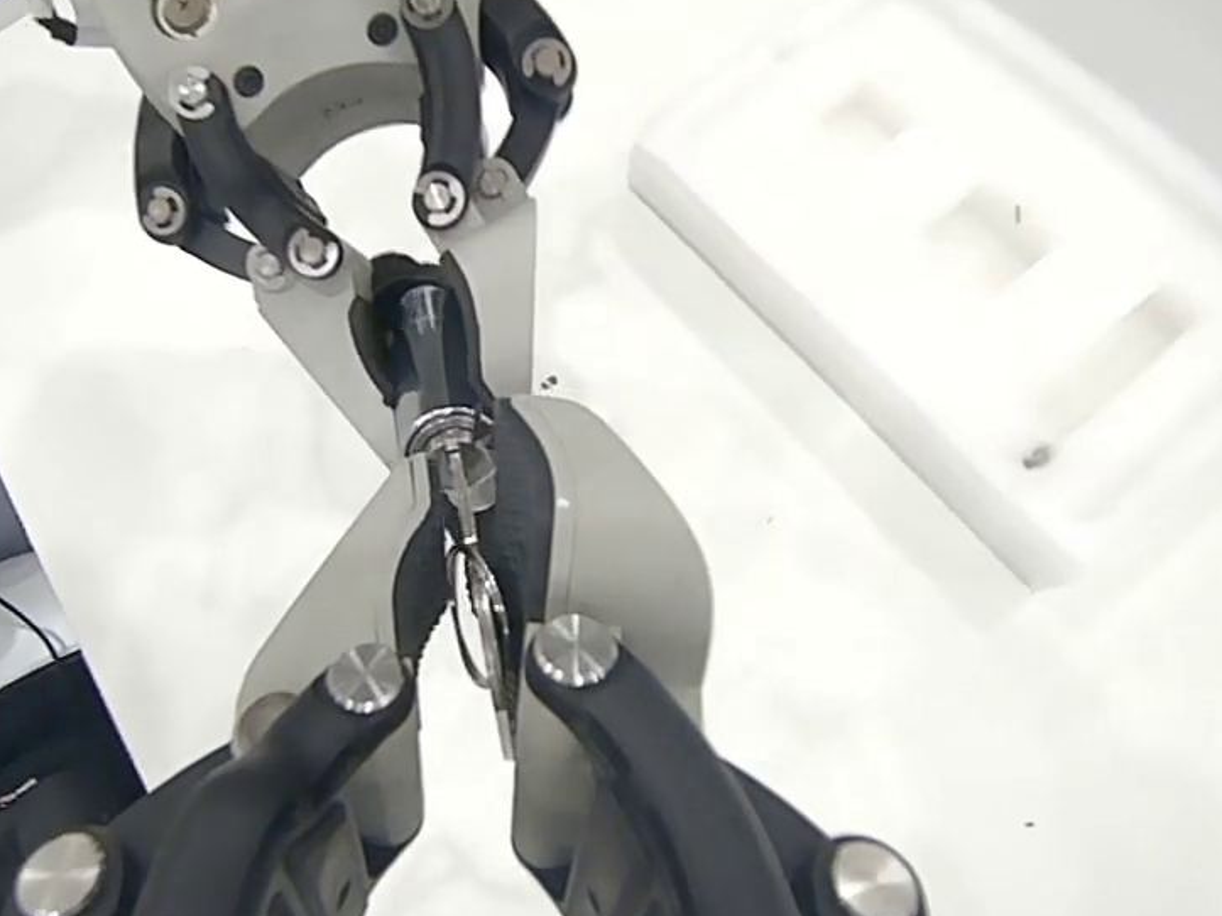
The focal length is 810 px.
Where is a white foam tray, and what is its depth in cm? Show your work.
Position in the image: (1055, 313)
Endpoints: (785, 36), (1216, 470)
Span in the image = √((1216 − 785)² + (470 − 36)²) = 612 px
Actual span ≈ 31.7 cm
Distance = focal length × actual span / span in the image = 810 × 31.7 / 612 = 42.0 cm
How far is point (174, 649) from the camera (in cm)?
42.9
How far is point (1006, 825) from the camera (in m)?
0.355
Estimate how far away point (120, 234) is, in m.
0.511
